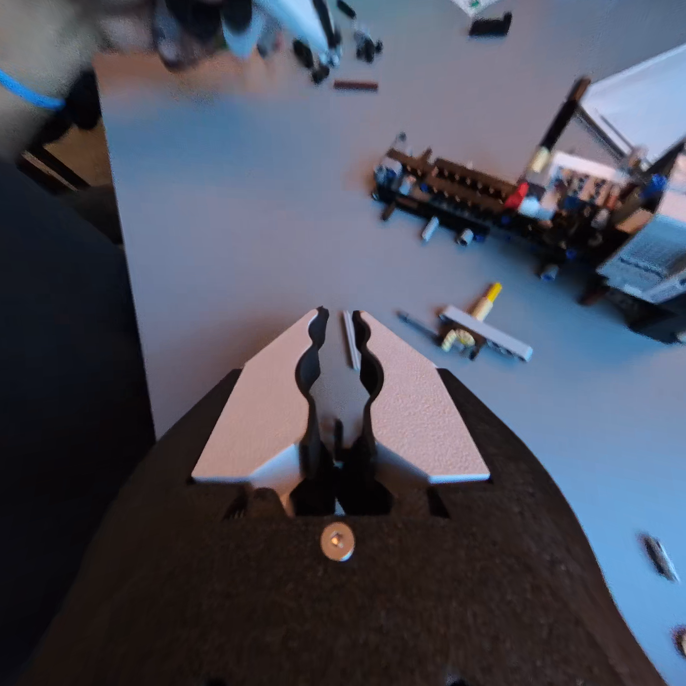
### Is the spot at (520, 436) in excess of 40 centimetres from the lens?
No.

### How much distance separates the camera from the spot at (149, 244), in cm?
Around 23.5 centimetres.

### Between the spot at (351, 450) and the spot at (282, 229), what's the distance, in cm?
Around 16.8 centimetres.

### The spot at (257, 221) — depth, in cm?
Around 22.8 centimetres.

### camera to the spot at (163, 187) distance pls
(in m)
Around 0.250 metres.

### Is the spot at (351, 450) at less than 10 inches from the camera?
Yes.

